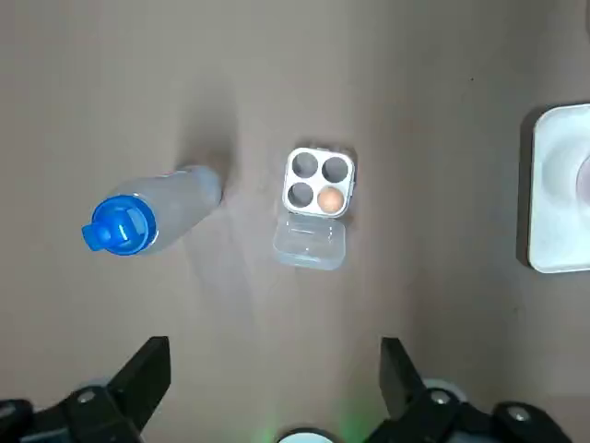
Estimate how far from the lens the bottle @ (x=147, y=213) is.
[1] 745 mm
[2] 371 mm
2
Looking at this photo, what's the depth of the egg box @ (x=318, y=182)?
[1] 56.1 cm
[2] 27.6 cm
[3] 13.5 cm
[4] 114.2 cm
1
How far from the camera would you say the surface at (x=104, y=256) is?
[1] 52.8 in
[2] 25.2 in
2
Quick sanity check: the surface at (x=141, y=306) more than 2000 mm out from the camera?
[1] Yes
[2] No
2
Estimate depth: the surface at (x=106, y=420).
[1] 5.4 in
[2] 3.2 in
2
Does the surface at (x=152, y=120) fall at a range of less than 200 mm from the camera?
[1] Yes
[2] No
2
